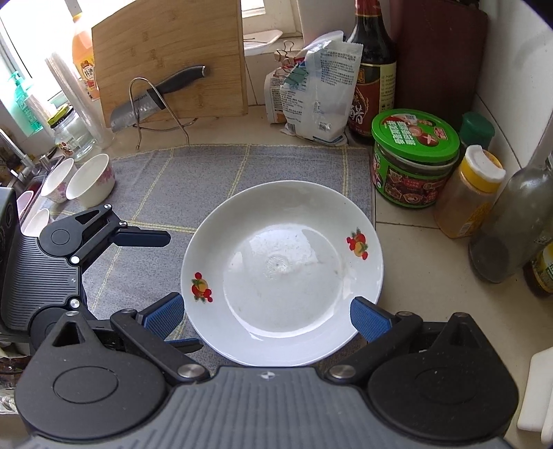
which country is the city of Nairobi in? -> Kenya
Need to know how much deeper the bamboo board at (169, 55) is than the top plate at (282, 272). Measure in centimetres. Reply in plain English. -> The depth of the bamboo board at (169, 55) exceeds that of the top plate at (282, 272) by 7cm.
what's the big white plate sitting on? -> It's sitting on a grey placemat on the counter.
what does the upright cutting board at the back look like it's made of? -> It looks like it's made of wood or bamboo.
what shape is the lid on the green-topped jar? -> round
